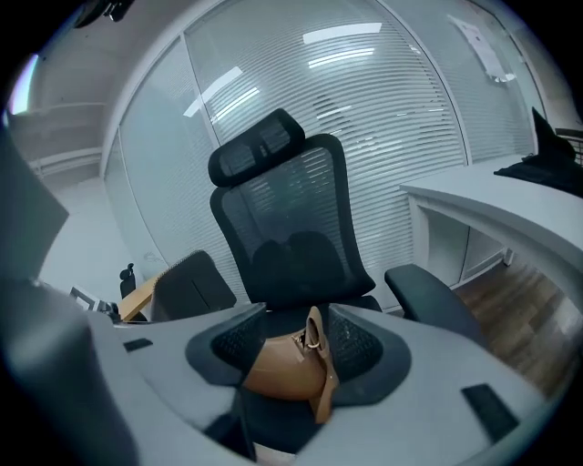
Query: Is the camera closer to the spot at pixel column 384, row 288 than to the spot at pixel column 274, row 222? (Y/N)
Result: N
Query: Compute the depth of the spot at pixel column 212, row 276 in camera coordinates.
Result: 24.4 inches
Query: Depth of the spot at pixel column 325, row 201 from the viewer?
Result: 16.0 inches
